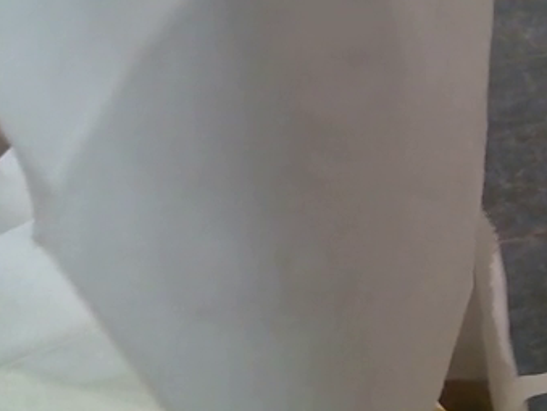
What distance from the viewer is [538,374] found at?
382 mm

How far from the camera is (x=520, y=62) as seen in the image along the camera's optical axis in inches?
20.36

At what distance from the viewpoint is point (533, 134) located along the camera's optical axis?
474 mm

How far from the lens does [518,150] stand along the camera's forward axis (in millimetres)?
472

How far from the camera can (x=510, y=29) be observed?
540 mm

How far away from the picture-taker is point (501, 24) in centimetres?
54.8

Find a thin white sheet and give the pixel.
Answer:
[283, 205]

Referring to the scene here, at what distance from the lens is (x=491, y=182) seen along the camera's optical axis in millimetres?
466

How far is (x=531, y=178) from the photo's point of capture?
455 millimetres

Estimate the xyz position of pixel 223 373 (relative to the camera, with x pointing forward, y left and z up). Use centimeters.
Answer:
(5.9, 0.4, -1.5)

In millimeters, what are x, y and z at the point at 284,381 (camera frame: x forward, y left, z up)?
(59, -1, -16)
